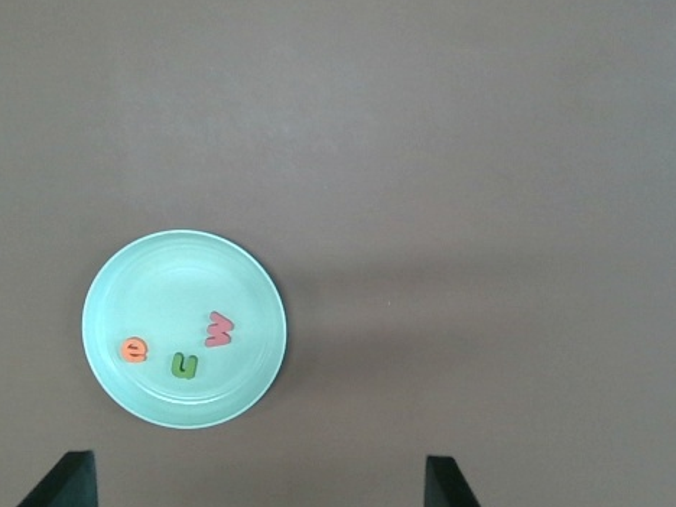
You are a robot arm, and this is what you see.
Q: What's the camera depth reading for the green plate in inches? Number only. Write "n/a" for anything that's not in the picture.
A: 21.4
